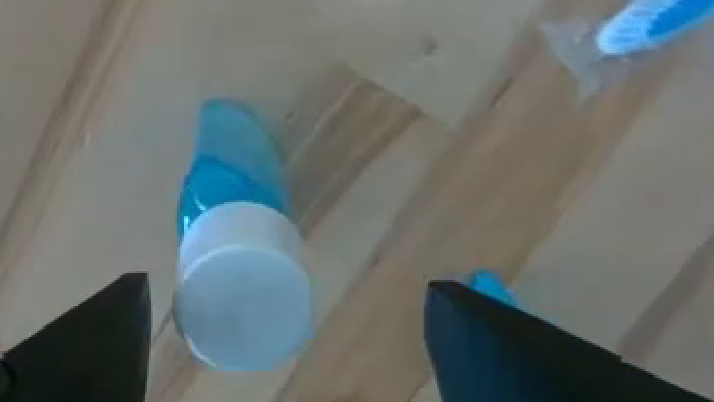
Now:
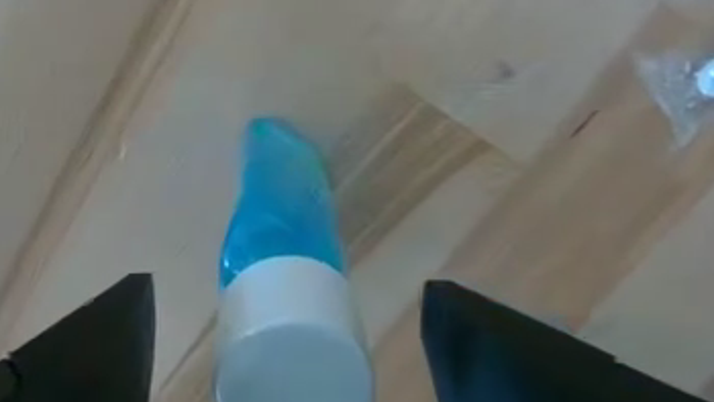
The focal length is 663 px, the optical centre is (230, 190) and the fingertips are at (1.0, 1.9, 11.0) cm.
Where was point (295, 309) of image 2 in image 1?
[245, 239]
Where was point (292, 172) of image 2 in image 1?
[243, 142]
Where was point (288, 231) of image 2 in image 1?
[239, 185]
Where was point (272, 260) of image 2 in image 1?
[223, 205]
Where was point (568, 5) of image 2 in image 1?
out of view
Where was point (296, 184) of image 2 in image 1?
[247, 152]
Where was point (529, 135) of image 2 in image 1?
[456, 101]
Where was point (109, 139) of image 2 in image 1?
[73, 130]
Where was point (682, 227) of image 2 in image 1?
[598, 175]
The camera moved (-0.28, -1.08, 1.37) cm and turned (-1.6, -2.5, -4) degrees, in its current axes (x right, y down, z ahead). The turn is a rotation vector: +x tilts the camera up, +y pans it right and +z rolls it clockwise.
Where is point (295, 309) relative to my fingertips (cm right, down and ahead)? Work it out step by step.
Same point in image 1: (245, 239)
Lens distortion: small
With the camera's turn undone = (245, 239) rotated by (1.6, 2.5, 4) degrees = (271, 222)
Disparity in y = 222 - 309 = -87 px
Pixels from centre = 222 - 190 = 32 px
Depth = (focal length * move down - pixels from centre * move ahead) / disparity = (663 * (-1.08) - 32 * 1.37) / (-87) = (-716.04 - 43.84) / (-87) = -759.88 / (-87) = 8.7 cm
Right of the camera = (x - centre x) * depth / focal length = (295 - 230) * 8.7 / 663 = 0.9 cm
Down from the camera = (y - centre y) * depth / focal length = (309 - 190) * 8.7 / 663 = 1.6 cm
From the fingertips = (right, down, depth) - fingertips = (0.9, 1.6, 8.7) - (1.0, 1.9, 11.0) = (-0.1, -0.3, -2.3) cm
Between the fingers? maybe
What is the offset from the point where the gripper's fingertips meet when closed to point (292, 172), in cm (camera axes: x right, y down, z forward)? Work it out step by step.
Same point in image 1: (243, 142)
Lens distortion: small
With the camera's turn undone = (243, 142) rotated by (1.6, 2.5, 4) degrees = (276, 125)
Disparity in y = 125 - 172 = -47 px
Pixels from centre = 125 - 190 = -65 px
Depth = (focal length * move down - pixels from centre * move ahead) / disparity = (663 * (-1.08) - (-65) * 1.37) / (-47) = (-716.04 - (-89.05)) / (-47) = -626.99 / (-47) = 13.3 cm
Right of the camera = (x - centre x) * depth / focal length = (292 - 230) * 13.3 / 663 = 1.2 cm
Down from the camera = (y - centre y) * depth / focal length = (172 - 190) * 13.3 / 663 = -0.4 cm
From the fingertips = (right, down, depth) - fingertips = (1.2, -0.4, 13.3) - (1.0, 1.9, 11.0) = (0.2, -2.3, 2.3) cm
Between the fingers? no
